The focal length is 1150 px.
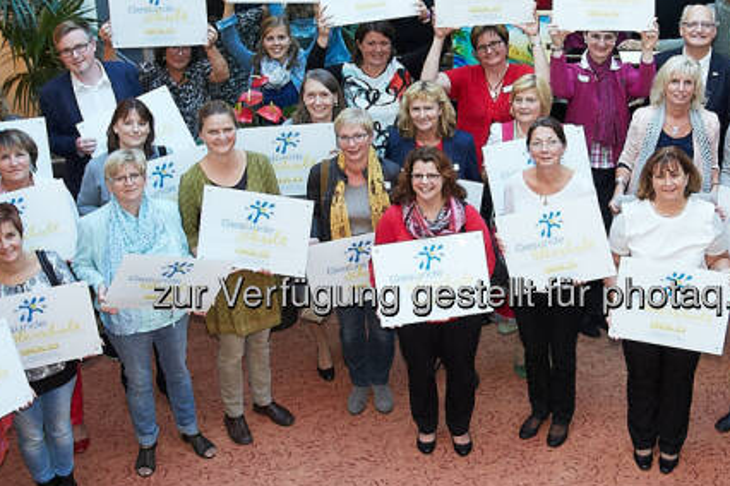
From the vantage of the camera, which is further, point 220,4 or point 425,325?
point 220,4

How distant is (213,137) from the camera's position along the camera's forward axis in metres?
5.32

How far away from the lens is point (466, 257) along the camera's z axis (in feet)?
16.4

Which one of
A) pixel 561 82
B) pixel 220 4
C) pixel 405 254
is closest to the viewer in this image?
pixel 405 254

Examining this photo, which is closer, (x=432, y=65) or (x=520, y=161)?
(x=520, y=161)

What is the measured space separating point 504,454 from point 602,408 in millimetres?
636

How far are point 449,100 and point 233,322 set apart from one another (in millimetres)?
1524

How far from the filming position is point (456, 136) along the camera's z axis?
561 centimetres

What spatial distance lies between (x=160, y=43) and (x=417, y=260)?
2.48m

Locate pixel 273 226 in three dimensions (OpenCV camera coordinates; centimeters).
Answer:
(-40, -8, 526)

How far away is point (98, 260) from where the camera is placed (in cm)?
527

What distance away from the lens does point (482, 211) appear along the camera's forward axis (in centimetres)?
609

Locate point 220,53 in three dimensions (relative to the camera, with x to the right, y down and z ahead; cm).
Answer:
(-82, -109, 667)

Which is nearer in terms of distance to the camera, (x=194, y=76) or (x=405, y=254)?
(x=405, y=254)

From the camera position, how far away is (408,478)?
558 cm

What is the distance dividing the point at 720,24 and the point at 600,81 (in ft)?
4.76

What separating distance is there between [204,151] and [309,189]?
31.8 inches

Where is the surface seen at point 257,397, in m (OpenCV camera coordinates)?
(-0.53, 0.78, 6.07)

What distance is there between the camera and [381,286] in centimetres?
504

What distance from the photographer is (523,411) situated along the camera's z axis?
6020 mm

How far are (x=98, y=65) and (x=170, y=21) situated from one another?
0.51 meters

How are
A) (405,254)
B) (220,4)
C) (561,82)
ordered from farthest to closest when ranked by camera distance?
(220,4) → (561,82) → (405,254)

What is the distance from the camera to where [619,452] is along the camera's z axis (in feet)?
18.4
